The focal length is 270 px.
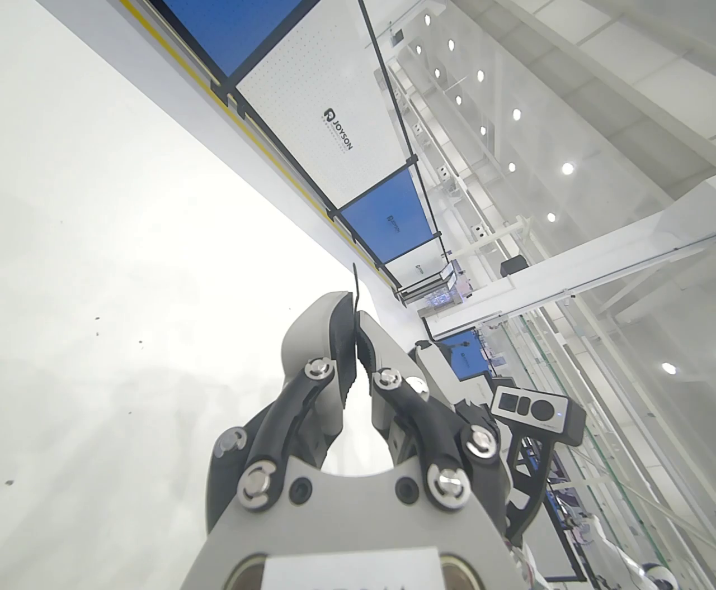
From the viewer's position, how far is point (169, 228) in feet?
0.804

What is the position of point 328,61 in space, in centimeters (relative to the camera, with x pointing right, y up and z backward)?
(-18.2, 166.6, -165.4)

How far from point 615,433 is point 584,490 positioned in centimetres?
114.7

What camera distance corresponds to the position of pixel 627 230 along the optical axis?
3.099m

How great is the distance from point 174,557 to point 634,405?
606.0 centimetres

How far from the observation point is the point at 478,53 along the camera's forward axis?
453.7 cm

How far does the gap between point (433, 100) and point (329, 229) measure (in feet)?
19.067

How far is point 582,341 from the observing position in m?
4.432

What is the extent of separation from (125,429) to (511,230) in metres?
5.778

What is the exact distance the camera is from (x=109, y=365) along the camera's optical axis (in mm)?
163

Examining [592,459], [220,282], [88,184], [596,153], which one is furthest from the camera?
[592,459]

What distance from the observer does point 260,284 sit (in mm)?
336

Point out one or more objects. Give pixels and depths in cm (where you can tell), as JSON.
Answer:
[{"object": "white table", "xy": [111, 222], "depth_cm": 19.9}, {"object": "black zip tie", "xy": [356, 281]}]

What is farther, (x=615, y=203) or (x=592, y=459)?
(x=592, y=459)

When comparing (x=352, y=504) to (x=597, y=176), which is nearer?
(x=352, y=504)

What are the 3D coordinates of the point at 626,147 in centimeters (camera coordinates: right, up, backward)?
(332.1, 203.5, -297.4)

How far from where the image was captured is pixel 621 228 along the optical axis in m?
3.422

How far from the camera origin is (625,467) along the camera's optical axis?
156.14 inches
